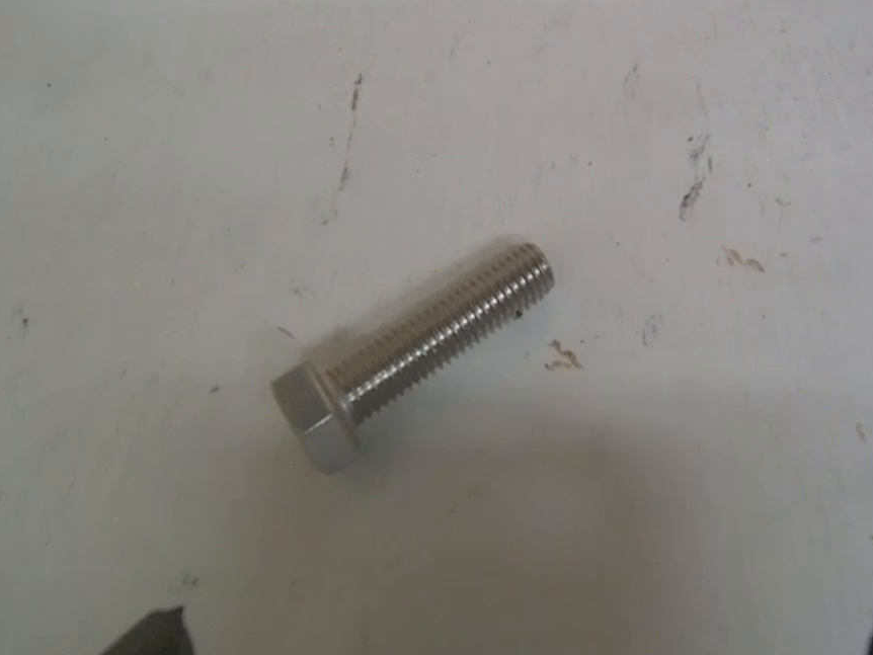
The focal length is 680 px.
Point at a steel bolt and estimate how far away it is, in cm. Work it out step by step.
Position in the image: (411, 358)
Edges: (296, 431), (552, 273)
Apparent size = √((552 - 296)² + (431 - 273)²) = 301 px
Actual size ≈ 6.4 cm
Depth = focal length · actual size / apparent size = 680 · 6.4 / 301 = 14.5 cm
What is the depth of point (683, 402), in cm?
15.5
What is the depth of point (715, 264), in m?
0.17
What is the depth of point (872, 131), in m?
0.18
